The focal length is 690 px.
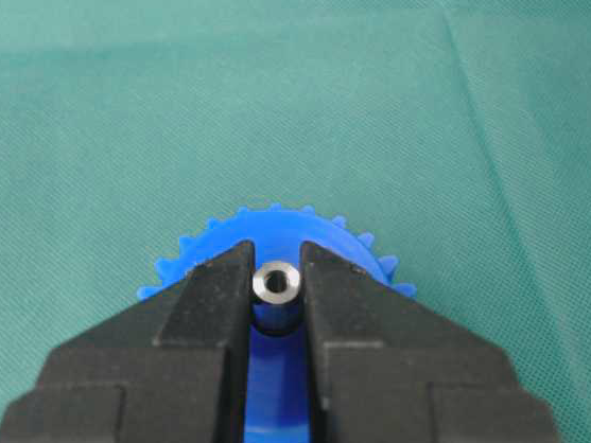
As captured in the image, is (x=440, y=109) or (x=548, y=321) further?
(x=440, y=109)

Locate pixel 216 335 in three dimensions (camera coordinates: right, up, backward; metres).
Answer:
(-0.012, -0.017, -0.101)

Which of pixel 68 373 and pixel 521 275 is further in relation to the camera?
pixel 521 275

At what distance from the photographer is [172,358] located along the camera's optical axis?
0.09 meters

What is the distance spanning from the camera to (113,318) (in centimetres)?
10.5

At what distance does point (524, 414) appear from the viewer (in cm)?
8.1

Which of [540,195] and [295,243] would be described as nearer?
[295,243]

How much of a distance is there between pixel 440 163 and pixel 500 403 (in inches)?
6.67

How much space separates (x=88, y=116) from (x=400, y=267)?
0.412 ft

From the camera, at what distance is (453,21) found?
0.913 ft

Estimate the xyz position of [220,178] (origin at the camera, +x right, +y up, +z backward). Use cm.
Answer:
(-2.6, 1.5, -23.9)

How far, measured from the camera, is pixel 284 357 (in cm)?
15.7

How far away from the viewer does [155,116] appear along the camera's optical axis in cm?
25.2

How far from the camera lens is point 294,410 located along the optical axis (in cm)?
15.5

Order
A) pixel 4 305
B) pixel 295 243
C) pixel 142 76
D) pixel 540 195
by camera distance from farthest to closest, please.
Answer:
1. pixel 142 76
2. pixel 540 195
3. pixel 4 305
4. pixel 295 243

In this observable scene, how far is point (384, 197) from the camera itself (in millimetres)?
237

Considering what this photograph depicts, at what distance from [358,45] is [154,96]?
0.267 ft

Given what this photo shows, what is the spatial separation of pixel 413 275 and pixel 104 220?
0.340 feet

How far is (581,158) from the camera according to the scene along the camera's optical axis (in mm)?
246

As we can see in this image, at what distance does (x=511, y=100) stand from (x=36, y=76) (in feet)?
0.59

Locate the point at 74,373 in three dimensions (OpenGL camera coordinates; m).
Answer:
(-0.028, -0.019, -0.086)

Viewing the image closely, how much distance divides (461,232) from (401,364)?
14.6 centimetres

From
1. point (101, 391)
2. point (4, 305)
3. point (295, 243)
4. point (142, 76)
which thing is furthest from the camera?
point (142, 76)
